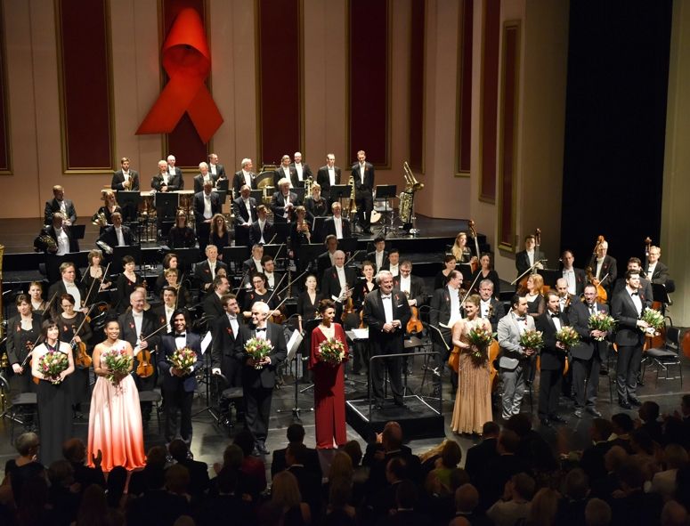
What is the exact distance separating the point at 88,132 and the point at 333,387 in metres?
12.2

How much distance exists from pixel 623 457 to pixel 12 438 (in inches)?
263

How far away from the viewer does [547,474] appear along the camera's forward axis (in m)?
6.91

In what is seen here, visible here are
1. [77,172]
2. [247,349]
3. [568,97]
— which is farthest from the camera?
[77,172]

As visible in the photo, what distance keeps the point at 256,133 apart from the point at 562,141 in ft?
24.9

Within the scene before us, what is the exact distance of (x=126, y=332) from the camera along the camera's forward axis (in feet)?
34.0

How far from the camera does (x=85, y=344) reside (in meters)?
10.8

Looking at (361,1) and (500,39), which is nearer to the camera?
(500,39)

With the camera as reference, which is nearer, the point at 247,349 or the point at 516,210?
the point at 247,349

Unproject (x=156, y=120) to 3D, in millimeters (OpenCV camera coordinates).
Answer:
(-4050, -3057, 20375)

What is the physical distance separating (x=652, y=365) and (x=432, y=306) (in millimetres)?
3447

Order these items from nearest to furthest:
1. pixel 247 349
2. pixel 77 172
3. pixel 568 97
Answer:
1. pixel 247 349
2. pixel 568 97
3. pixel 77 172

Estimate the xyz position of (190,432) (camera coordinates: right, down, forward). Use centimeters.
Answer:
(-165, 181, 1015)

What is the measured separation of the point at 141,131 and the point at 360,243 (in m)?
6.34

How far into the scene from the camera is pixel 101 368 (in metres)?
9.31

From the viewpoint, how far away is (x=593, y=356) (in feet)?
37.3

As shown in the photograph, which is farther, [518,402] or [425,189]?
[425,189]

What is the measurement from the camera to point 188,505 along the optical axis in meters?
6.31

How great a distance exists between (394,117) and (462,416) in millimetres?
12150

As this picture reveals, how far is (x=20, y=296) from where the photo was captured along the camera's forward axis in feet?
35.5

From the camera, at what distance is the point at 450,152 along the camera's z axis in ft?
66.5

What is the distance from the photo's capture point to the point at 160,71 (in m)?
20.4

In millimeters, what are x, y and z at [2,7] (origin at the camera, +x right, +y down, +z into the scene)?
(-6988, -5209, 19359)
